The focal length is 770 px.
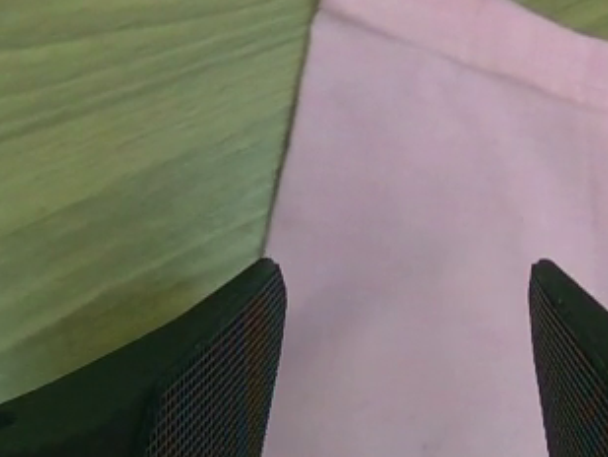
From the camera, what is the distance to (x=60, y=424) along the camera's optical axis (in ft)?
0.26

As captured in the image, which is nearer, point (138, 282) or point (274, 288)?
point (274, 288)

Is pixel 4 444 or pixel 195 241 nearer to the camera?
pixel 4 444

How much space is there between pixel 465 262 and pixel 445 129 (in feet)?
0.13

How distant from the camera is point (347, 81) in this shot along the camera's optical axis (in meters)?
0.21

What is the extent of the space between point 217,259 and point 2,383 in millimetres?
55

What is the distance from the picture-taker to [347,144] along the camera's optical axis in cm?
21.3

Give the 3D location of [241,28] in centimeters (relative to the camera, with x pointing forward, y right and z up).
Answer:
(20.7, -1.6, 5.3)

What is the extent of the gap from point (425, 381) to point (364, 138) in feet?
0.23

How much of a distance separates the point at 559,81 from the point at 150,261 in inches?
5.26

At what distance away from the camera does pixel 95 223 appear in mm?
196

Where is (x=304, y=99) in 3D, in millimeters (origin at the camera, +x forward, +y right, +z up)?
(210, 0, 35)

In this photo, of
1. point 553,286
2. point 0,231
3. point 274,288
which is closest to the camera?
point 553,286

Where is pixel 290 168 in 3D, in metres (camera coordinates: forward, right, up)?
(0.208, -0.003, 0.016)

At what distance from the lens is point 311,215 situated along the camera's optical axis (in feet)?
0.69

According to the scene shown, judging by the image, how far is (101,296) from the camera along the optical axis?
0.640 feet

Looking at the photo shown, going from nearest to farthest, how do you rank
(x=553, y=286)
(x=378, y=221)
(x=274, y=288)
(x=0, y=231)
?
(x=553, y=286) < (x=274, y=288) < (x=0, y=231) < (x=378, y=221)

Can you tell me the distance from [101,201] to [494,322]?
0.11m

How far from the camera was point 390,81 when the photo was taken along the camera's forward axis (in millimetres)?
217

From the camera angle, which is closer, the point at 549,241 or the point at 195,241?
the point at 195,241

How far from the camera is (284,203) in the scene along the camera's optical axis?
208 mm

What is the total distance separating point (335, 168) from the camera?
0.21 m
